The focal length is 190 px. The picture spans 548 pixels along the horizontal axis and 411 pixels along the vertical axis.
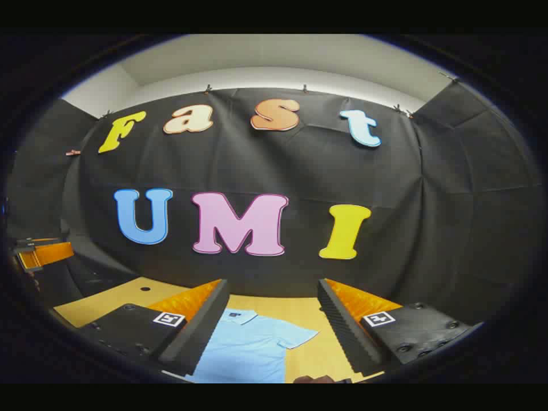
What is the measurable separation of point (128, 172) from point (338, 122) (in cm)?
90.7

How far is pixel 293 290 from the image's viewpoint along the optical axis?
2.162 ft

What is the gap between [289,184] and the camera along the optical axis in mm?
643

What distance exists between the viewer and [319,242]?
651mm

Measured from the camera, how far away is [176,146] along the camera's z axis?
24.85 inches

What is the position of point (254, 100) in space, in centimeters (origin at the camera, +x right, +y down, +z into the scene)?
(-7.8, -49.3, 63.4)

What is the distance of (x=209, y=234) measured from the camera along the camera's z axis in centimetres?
65.4

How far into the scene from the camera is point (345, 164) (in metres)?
0.638

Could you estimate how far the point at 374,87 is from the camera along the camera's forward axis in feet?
2.506

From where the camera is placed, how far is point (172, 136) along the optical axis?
624 millimetres

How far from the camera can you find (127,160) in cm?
57.6

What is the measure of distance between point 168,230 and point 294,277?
54.6 cm

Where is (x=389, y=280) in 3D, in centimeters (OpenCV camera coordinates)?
(52.7, 38.2, 64.2)

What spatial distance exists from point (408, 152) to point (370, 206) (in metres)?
0.373

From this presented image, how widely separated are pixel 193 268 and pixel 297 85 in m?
1.117

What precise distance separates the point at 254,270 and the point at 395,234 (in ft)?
1.997

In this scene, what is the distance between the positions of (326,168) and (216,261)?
58.4cm

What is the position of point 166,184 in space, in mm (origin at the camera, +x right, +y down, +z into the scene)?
(-427, -99, 632)
